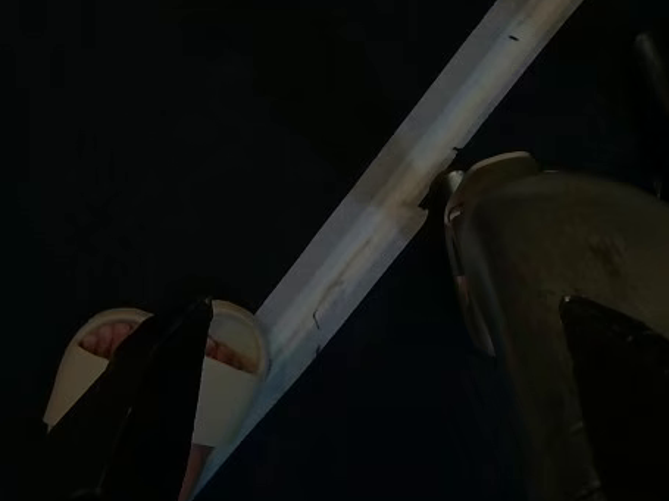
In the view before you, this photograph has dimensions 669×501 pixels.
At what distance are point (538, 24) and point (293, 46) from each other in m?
0.218

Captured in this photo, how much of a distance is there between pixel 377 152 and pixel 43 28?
303 mm

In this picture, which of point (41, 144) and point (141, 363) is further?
point (41, 144)

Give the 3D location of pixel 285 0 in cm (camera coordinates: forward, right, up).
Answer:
(51.9, -4.1, 21.5)

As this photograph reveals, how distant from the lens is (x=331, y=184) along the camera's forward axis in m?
0.538

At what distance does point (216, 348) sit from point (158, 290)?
0.268 feet

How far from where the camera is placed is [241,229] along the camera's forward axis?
0.539 m

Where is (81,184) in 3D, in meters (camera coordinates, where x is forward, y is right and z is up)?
(0.532, -0.220, 0.058)

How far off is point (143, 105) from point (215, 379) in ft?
0.799

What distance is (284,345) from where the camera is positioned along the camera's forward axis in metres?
0.549

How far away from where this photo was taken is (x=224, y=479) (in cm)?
56.1

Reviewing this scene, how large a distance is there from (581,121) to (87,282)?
46.9 centimetres

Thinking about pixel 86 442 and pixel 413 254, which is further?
pixel 413 254

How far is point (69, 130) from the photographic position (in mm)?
528

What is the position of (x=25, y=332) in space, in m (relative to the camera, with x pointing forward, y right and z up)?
(0.544, -0.275, -0.073)

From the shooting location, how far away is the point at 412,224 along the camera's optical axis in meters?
0.541

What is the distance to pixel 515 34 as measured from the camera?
52.7 centimetres

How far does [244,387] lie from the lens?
0.511 metres

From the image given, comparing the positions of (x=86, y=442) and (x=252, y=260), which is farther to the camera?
(x=252, y=260)

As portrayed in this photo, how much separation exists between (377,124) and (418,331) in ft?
0.628

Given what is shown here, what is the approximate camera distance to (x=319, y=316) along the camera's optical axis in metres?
0.549
